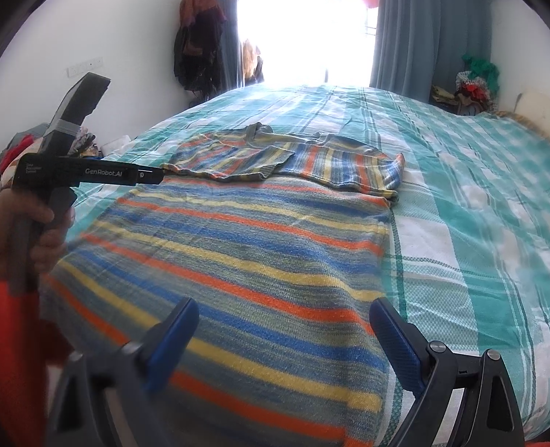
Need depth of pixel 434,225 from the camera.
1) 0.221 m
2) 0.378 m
1
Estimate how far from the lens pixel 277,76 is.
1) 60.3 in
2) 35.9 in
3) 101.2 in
3
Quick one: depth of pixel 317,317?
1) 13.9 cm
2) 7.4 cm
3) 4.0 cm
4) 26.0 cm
1
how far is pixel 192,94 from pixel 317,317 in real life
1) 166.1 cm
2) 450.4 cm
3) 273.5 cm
3
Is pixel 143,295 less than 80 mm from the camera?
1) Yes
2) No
2
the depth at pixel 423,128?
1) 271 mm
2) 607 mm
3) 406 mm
2
